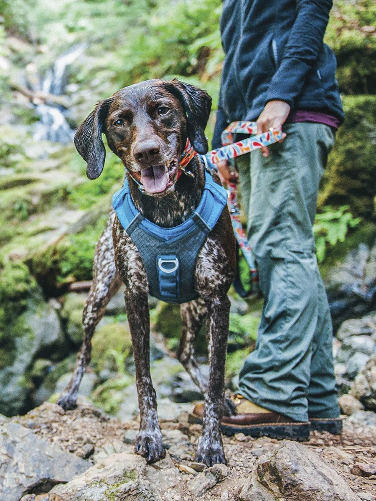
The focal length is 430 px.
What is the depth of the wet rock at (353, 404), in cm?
349.0
